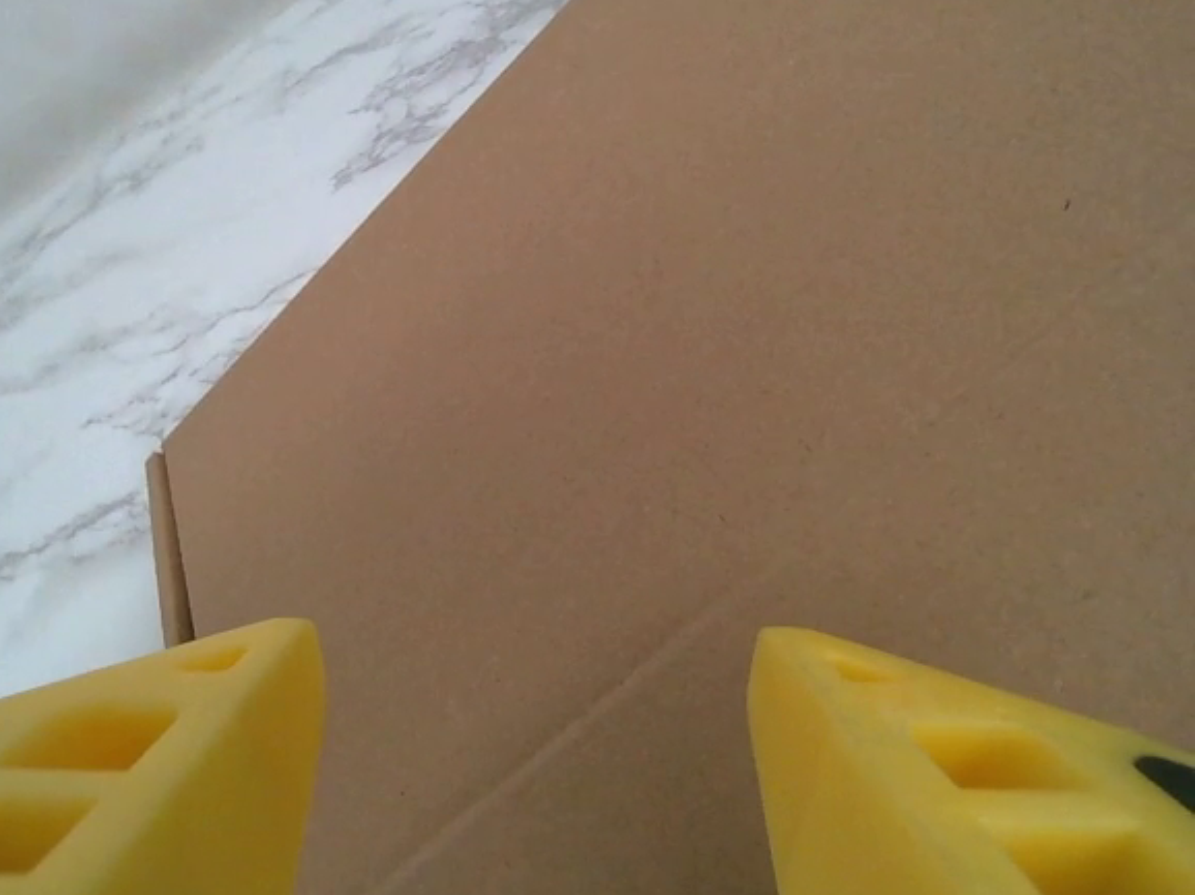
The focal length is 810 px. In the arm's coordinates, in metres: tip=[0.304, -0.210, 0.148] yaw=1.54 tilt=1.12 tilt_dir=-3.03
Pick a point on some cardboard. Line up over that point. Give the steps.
Cardboard: pixel (778, 309)
Spot straight below the gripper: (616, 745)
Gap right in the image ≈ 0.037 m
Gap up in the image ≈ 0.070 m
Image right, in the arm's axes = (cos(yaw), sin(yaw)) = (cos(1.54), sin(1.54)) = (0.031, 1.000)
Image up, in the arm's axes = (-sin(yaw), cos(yaw)) = (-1.000, 0.031)
Move = gap right · image right + gap up · image up = 0.037 · (0.031, 1.000) + 0.070 · (-1.000, 0.031) = (-0.069, 0.039) m
Target = tip + move = (0.304, -0.210) + (-0.069, 0.039) = (0.235, -0.171) m
Length of the move = √((-0.069)² + 0.039²) = 0.079 m
Lined up before the move (within 0.02 m)? 0.079 ≥ 0.02, so no
